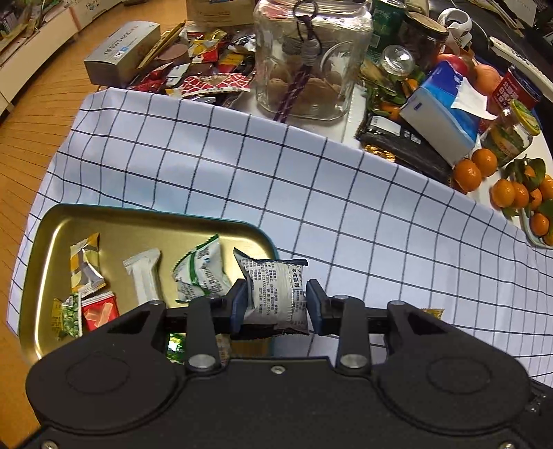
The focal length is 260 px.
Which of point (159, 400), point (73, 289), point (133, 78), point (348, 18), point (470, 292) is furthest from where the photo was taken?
point (133, 78)

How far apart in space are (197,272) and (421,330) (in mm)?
180

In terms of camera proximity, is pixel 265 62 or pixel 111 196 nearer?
pixel 265 62

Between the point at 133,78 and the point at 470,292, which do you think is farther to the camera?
the point at 133,78

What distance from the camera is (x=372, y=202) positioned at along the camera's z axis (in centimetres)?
27.0

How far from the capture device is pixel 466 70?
1.020 feet

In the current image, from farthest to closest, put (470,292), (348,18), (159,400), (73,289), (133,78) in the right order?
(133,78) → (470,292) → (73,289) → (348,18) → (159,400)

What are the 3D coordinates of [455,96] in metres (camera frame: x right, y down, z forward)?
(0.215, -0.157, 0.232)

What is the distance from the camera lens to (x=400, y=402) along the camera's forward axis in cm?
4.2

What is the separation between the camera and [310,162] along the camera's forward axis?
262 millimetres

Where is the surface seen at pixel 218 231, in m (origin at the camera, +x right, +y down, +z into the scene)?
(-0.061, 0.007, 0.253)

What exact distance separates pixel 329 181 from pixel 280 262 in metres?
0.145

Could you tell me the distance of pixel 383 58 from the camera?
1.000 ft

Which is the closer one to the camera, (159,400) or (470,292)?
(159,400)

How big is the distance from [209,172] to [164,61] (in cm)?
21.7

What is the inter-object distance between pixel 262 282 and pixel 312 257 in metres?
0.124

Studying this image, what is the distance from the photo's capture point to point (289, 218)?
0.269 m

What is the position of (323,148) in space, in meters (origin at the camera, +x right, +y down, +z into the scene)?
(0.045, -0.078, 0.253)

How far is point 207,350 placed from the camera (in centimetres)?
6.5

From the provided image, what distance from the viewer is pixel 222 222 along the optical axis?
0.233 meters

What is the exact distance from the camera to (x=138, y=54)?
0.293 metres

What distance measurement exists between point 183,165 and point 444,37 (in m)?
0.445

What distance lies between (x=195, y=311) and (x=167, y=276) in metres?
0.176
